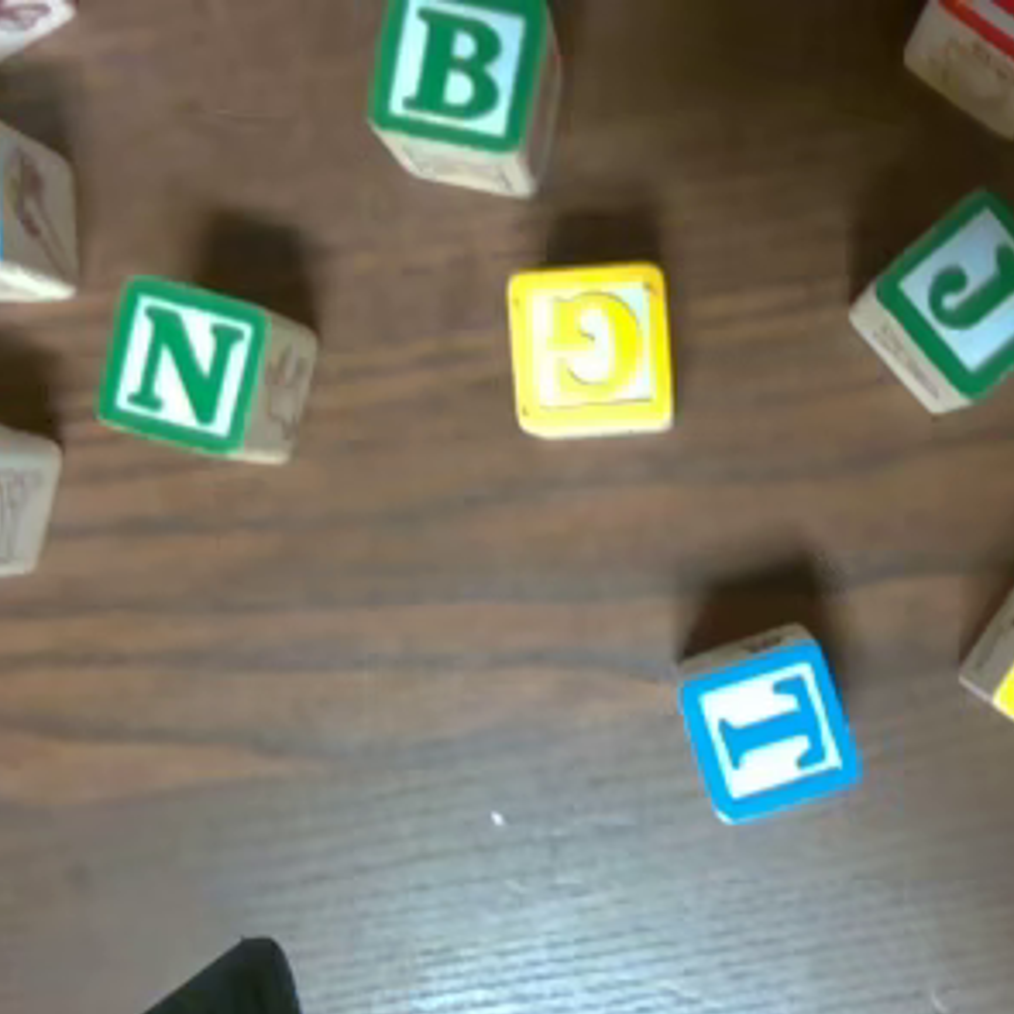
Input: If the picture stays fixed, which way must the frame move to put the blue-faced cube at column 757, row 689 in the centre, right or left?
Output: Right
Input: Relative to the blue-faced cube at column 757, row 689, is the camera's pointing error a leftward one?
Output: Yes
